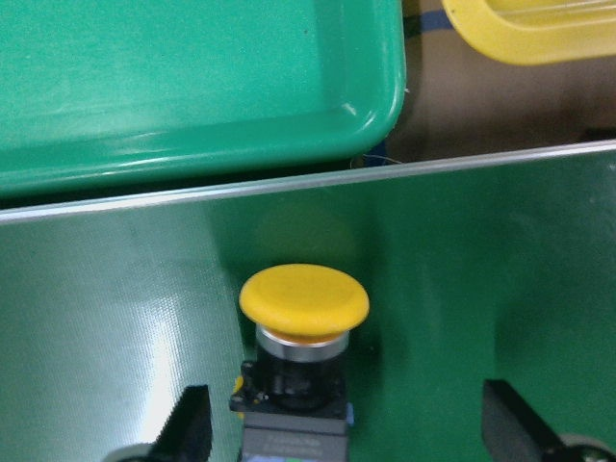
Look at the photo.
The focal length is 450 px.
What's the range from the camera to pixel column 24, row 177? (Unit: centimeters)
19.1 cm
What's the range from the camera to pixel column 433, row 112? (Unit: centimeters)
20.7 cm
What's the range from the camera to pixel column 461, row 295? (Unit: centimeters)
15.5 cm
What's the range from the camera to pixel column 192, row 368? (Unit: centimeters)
16.3 cm
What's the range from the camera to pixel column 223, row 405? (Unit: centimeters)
16.6 cm
